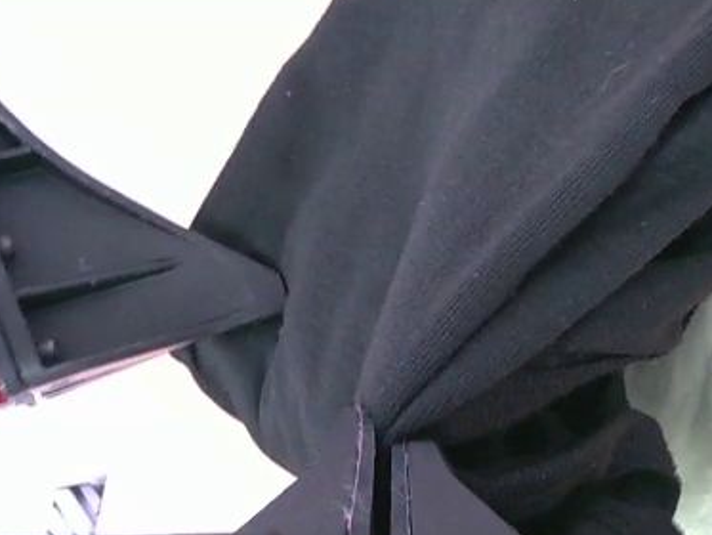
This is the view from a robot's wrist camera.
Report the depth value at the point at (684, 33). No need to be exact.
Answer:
5 in
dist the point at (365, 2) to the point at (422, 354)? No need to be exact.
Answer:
4 in
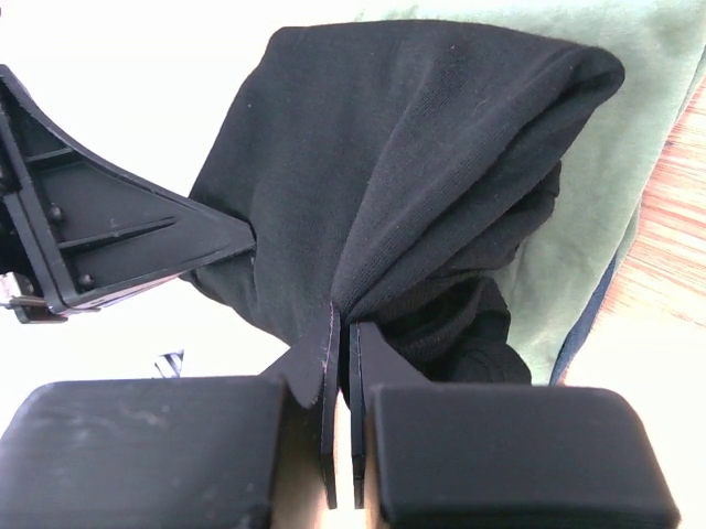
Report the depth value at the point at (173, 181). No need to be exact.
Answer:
20 in
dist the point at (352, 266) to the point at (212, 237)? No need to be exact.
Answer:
4 in
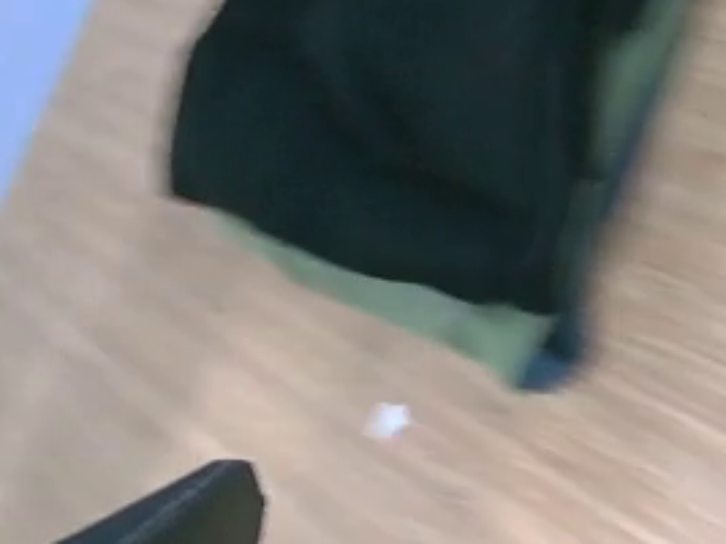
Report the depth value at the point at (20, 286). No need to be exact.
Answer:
25 in
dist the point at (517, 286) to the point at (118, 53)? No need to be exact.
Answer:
14 in
